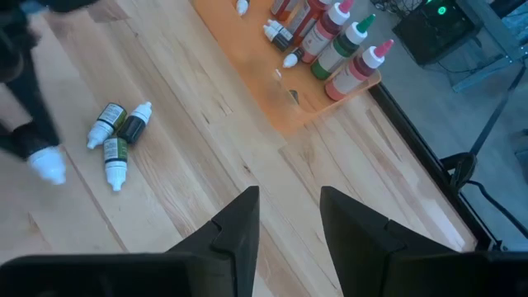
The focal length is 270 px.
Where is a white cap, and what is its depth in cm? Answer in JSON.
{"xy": [44, 161], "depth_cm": 18.5}
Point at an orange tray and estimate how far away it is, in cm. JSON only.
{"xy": [253, 54], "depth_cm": 32.1}
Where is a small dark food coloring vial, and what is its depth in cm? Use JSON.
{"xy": [130, 130], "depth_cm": 25.8}
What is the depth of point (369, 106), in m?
0.47
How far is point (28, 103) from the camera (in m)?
0.18
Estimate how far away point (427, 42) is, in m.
2.35
